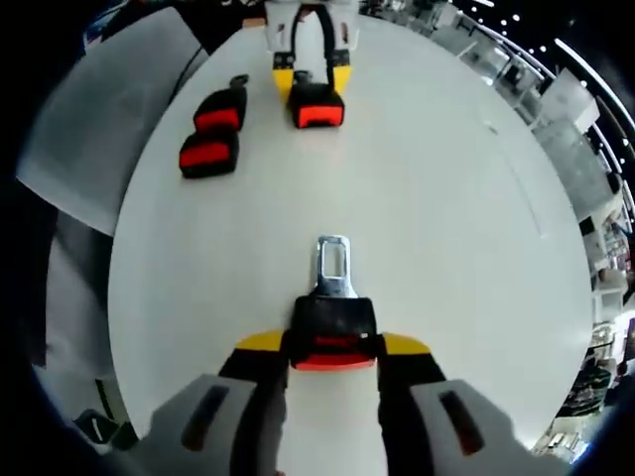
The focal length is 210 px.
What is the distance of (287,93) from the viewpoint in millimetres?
185

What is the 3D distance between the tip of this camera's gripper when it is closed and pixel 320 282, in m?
0.039

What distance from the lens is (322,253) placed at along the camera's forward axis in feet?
0.493

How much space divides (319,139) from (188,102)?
8.22 inches

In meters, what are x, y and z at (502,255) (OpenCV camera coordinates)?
(0.213, 0.014, 0.186)

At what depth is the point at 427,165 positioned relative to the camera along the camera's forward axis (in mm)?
207

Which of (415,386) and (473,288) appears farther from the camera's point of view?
(473,288)

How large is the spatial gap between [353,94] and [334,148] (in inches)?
4.95

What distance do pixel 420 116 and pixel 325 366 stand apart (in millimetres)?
326

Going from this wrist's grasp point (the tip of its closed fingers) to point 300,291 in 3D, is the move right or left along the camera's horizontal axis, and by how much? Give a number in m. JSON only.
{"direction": "left", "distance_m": 0.021}

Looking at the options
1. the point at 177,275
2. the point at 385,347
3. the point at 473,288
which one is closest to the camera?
the point at 385,347

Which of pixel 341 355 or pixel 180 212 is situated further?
pixel 180 212

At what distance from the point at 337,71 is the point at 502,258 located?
286 mm

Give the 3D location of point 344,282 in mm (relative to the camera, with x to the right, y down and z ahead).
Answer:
(14, 26, 142)

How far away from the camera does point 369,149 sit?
19.9cm

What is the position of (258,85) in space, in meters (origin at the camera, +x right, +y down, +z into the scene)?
(-0.092, -0.220, 0.222)

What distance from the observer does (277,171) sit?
17.3cm

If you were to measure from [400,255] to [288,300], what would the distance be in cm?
9.4

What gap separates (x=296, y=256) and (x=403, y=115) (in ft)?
0.798

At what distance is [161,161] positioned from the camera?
16.0 cm

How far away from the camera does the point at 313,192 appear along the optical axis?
170 mm

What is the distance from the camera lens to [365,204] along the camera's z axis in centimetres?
17.4

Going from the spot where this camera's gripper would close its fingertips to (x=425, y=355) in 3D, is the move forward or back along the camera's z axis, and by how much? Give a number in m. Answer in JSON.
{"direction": "back", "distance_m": 0.047}

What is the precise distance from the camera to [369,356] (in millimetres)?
107

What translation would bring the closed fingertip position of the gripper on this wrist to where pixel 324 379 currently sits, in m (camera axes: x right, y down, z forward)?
(-0.004, 0.032, -0.002)

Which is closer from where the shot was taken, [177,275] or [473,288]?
[177,275]

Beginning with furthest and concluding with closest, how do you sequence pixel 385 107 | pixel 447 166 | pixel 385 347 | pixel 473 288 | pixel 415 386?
pixel 385 107 > pixel 447 166 > pixel 473 288 > pixel 385 347 > pixel 415 386
